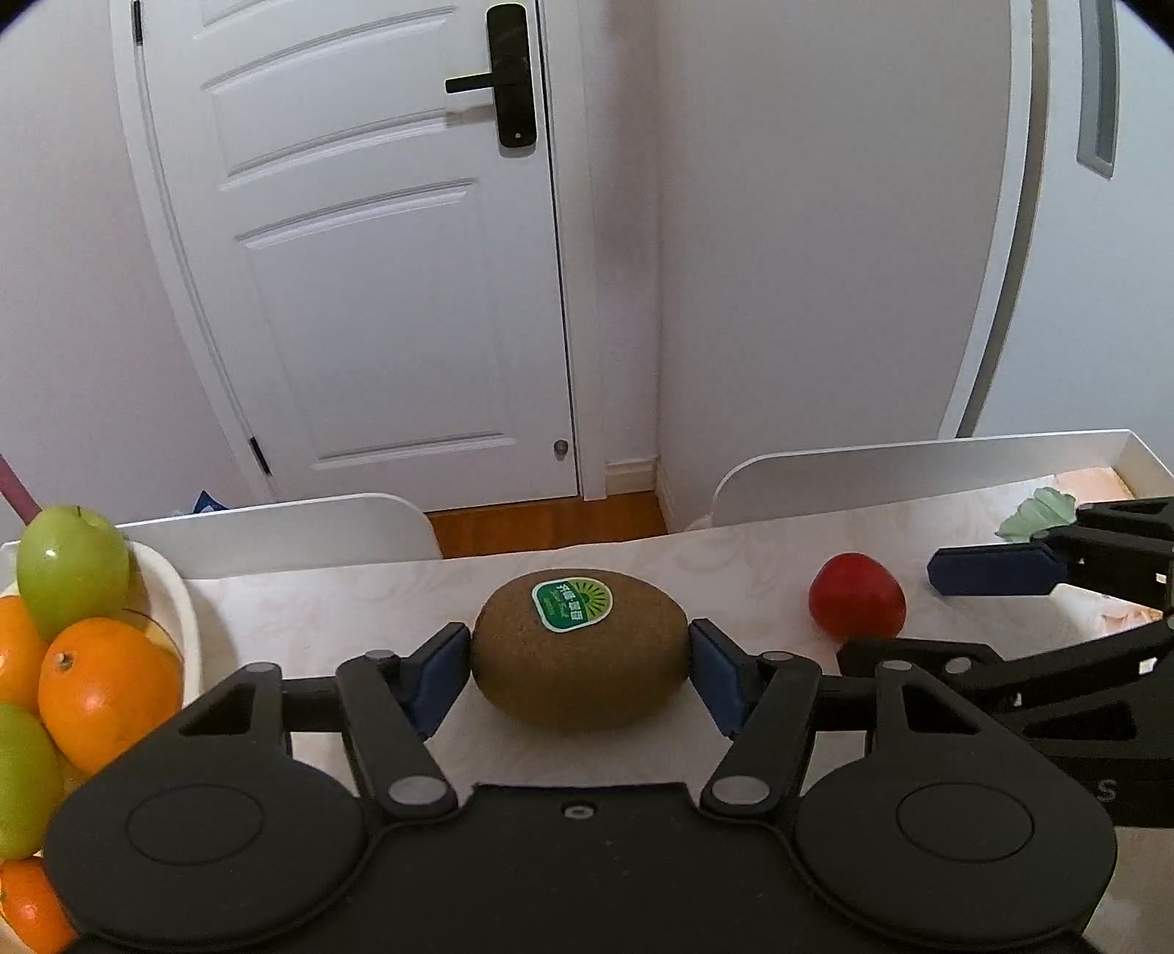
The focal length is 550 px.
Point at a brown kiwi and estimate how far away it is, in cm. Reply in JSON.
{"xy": [580, 646], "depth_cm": 12.7}
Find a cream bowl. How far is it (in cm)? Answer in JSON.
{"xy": [177, 610], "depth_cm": 14.7}
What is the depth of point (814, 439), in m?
0.46
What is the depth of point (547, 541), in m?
1.25
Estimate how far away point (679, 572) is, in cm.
19.0
